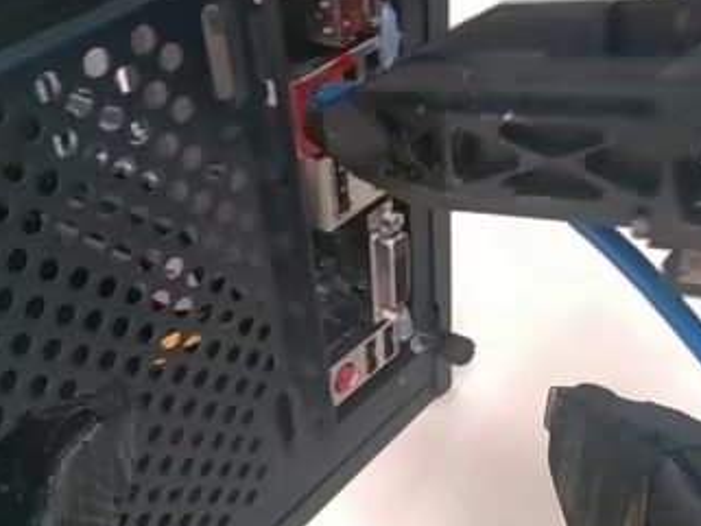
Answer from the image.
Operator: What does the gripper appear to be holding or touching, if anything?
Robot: The gripper appears to be holding the end of a blue cable at one of the ports.
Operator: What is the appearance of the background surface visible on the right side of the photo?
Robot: The background on the right is a plain, pale, nearly white surface.
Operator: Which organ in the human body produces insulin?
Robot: The pancreas
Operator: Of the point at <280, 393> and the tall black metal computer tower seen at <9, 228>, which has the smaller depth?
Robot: The tall black metal computer tower seen at <9, 228>, it seems.
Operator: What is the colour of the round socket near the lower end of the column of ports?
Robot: The round socket is red or pinkish red.
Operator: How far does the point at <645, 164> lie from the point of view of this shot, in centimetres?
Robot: 14.0cm or so.
